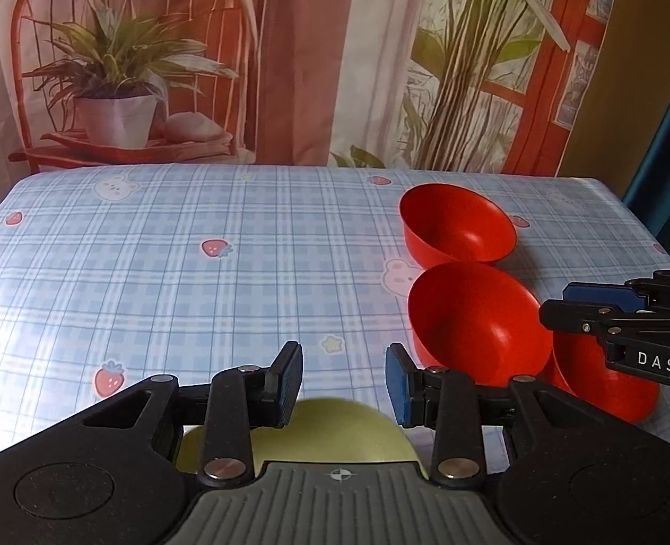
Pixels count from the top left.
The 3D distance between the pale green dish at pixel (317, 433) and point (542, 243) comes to 36.3 cm.
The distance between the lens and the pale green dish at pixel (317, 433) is 23.6 cm.
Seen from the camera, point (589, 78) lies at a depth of 49.0 cm.
